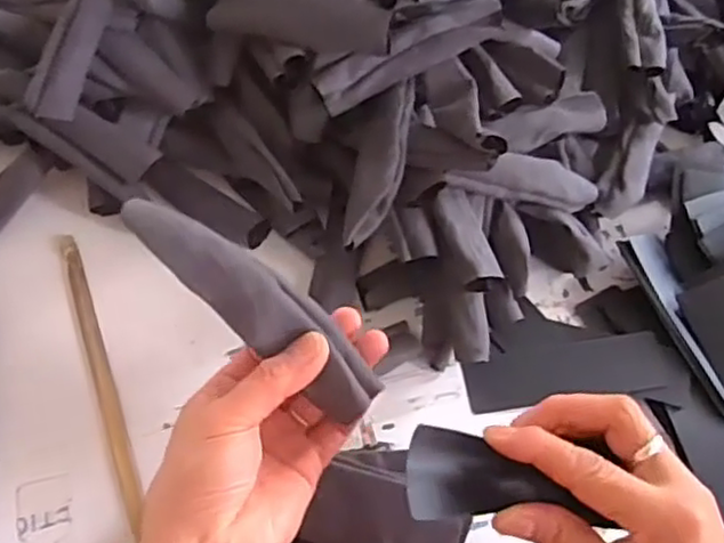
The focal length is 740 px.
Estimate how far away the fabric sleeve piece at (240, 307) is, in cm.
35.3
